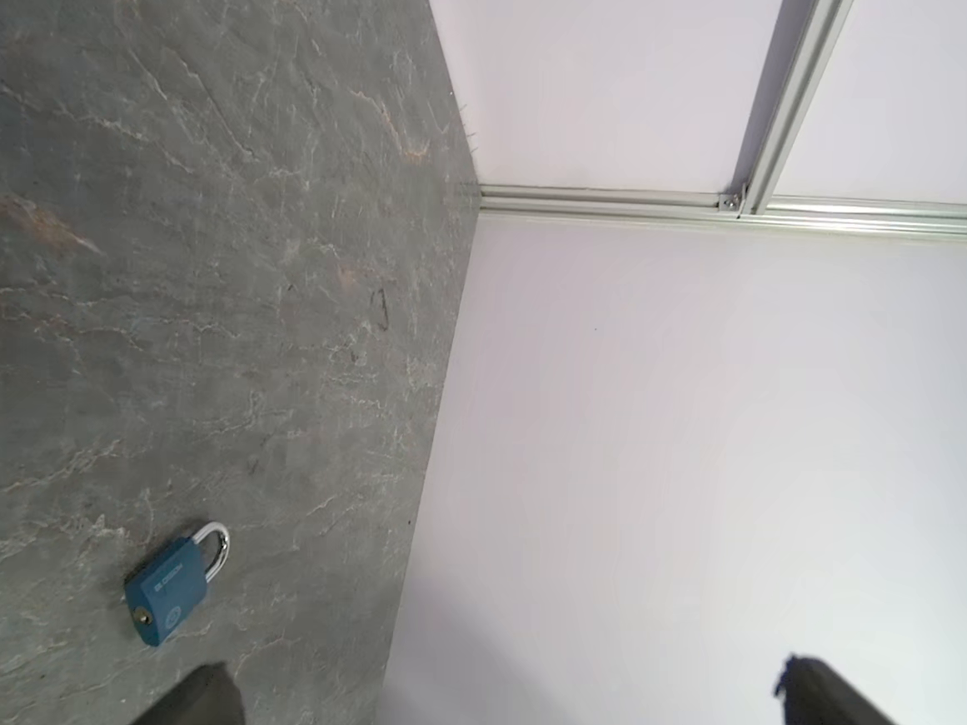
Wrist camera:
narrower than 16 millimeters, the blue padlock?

no

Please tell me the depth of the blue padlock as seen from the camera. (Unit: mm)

284 millimeters

